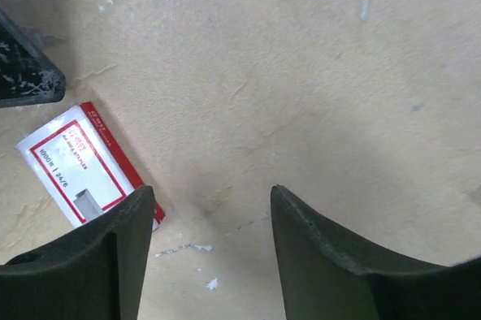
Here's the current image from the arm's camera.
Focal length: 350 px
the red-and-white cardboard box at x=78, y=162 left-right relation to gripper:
left
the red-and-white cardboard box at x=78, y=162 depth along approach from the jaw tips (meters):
0.026
